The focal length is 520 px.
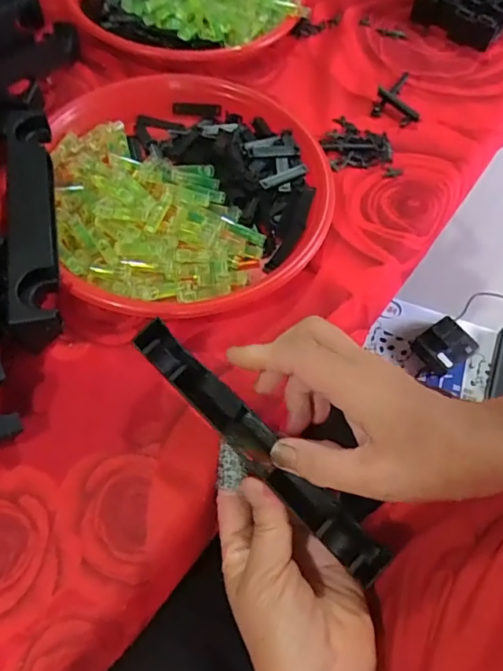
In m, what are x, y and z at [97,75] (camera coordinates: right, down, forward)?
(-0.156, -0.264, 0.528)

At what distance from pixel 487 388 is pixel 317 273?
1.803ft

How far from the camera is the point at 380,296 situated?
1.430 feet

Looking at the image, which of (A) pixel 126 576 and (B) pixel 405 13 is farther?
(B) pixel 405 13

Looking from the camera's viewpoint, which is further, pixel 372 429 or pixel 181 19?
pixel 181 19

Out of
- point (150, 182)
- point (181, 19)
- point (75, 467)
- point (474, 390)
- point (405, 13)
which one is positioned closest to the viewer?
point (75, 467)

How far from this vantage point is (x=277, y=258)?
43.6 cm

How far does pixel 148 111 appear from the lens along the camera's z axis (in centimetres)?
49.3

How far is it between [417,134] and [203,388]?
347 millimetres

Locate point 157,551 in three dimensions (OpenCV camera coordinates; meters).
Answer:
(-0.059, 0.135, 0.325)

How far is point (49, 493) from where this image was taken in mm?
335

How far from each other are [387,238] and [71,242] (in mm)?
262

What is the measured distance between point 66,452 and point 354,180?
335 mm

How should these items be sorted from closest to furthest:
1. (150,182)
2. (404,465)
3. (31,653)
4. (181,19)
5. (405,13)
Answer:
1. (404,465)
2. (31,653)
3. (150,182)
4. (181,19)
5. (405,13)

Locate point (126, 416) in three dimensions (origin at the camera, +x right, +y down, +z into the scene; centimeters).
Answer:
(-8.5, 5.5, 35.7)

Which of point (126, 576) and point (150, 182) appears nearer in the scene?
point (126, 576)

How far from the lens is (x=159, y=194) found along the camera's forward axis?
438 millimetres

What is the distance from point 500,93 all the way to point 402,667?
0.55 m

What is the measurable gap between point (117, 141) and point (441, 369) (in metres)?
0.60

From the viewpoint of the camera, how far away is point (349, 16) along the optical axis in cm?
58.3

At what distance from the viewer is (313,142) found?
0.46 meters

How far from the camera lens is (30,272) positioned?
35.0cm

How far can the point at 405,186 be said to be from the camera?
478 millimetres
